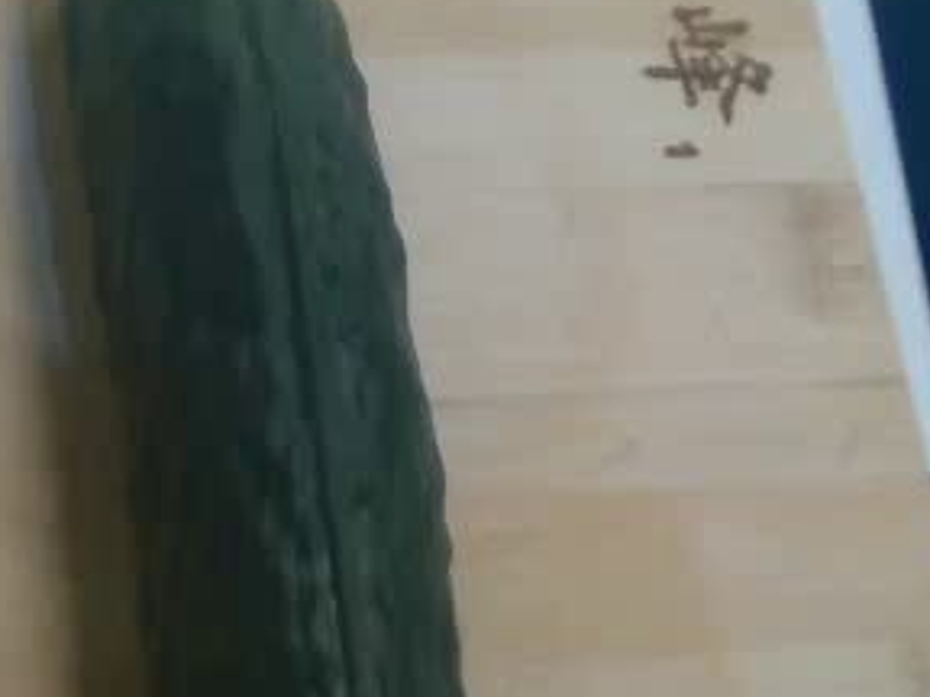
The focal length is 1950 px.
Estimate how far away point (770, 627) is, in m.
0.27
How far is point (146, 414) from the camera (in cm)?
24.0
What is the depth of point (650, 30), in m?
0.30
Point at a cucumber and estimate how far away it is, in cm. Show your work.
Location: (298, 630)
Edges: (136, 542), (440, 501)
Apparent size = sqrt((440 - 136)**2 + (542 - 501)**2) = 307 px
Real size ~ 3.8 cm
Depth = focal length * real size / apparent size = 1950 * 3.8 / 307 = 24.1 cm
